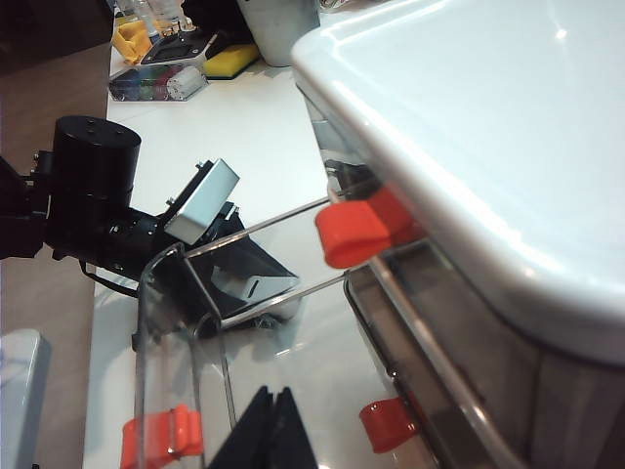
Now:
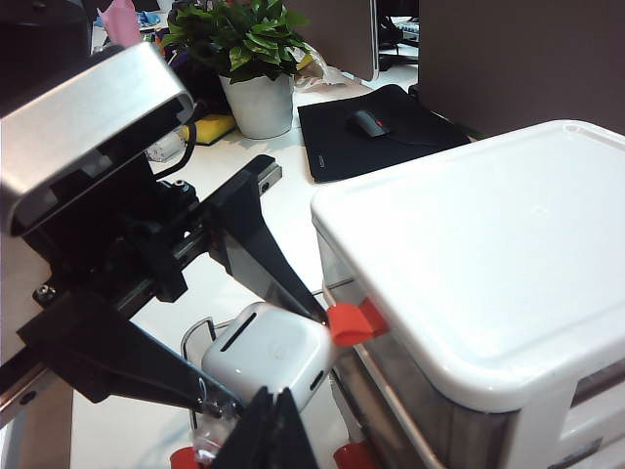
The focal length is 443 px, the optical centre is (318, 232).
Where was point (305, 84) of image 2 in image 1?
[334, 3]
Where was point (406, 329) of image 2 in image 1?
[440, 210]
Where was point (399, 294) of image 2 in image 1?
[428, 154]
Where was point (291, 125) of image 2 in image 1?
hidden
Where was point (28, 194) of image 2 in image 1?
out of view
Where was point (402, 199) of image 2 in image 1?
[437, 29]
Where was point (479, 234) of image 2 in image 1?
[576, 53]
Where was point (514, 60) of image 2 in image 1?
out of view
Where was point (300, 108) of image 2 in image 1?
hidden
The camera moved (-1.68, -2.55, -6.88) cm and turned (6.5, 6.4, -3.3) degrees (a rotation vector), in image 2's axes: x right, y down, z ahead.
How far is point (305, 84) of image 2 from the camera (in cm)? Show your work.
Match in image 1: (334, 3)
Lens distortion: small
Corrected for the turn = (334, 3) rotated by (-6.5, -6.4, 3.3) degrees = (296, 63)
Shift in y = 63 - 84 = -21 px
Pixels from centre = 63 - 232 = -169 px
Depth = (focal length × move down - pixels from centre × move ahead) / shift = (443 × (-2.55) - (-169) × (-6.88)) / (-21) = (-1129.65 - 1162.72) / (-21) = -2292.37 / (-21) = 109.2 cm
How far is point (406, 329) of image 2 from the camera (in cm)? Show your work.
Match in image 1: (440, 210)
Lens distortion: small
Corrected for the turn = (440, 210) rotated by (-6.5, -6.4, 3.3) degrees = (388, 266)
Shift in y = 266 - 329 = -63 px
Pixels from centre = 266 - 232 = 34 px
Depth = (focal length × move down - pixels from centre × move ahead) / shift = (443 × (-2.55) - 34 × (-6.88)) / (-63) = (-1129.65 - (-233.92)) / (-63) = -895.73 / (-63) = 14.2 cm
